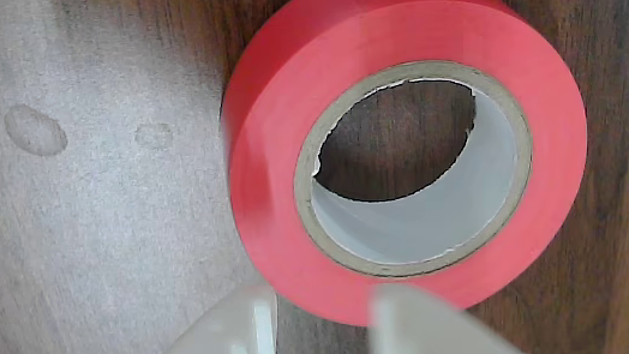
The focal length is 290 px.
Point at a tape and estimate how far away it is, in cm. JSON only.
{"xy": [371, 30], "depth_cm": 8.8}
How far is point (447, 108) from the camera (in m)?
0.132
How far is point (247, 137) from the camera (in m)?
0.092
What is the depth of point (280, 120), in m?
0.092
